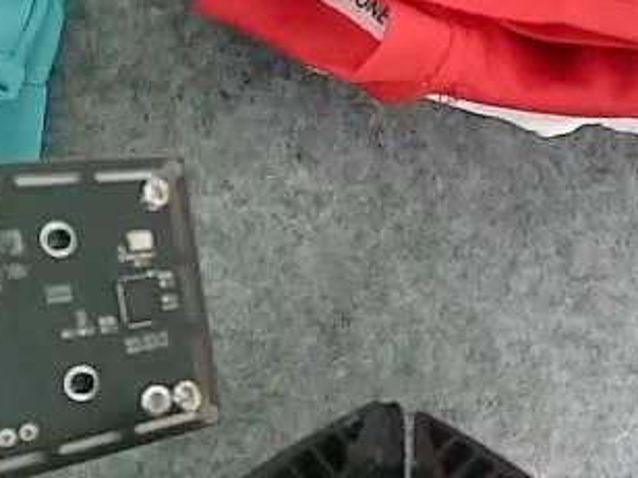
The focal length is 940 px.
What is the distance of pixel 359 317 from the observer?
0.251m

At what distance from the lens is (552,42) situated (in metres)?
0.208

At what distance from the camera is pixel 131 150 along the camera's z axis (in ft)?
0.800

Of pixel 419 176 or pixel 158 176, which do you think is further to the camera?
pixel 419 176

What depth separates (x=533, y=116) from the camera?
0.240m

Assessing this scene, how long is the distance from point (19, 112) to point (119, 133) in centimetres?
2.3

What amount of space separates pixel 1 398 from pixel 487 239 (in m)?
0.149

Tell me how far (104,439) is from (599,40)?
0.131 meters

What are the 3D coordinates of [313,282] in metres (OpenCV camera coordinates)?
(-0.001, 0.012, 0.250)

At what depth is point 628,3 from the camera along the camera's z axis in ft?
0.655

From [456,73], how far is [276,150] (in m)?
0.062

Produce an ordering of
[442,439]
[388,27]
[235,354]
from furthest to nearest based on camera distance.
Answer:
[235,354] → [388,27] → [442,439]

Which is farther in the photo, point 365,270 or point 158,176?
point 365,270

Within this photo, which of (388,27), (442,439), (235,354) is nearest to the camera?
(442,439)

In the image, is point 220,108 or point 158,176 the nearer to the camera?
point 158,176

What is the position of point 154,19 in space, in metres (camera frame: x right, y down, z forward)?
(-0.040, -0.054, 0.242)

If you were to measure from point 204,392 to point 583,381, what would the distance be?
0.141m

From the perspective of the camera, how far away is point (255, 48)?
0.245m

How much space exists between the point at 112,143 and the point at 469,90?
3.65 inches

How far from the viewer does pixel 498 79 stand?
0.203 meters

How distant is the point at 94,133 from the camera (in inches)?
9.57

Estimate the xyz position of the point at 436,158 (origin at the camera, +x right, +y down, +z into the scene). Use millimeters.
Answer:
(31, -22, 251)

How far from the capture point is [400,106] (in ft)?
0.817
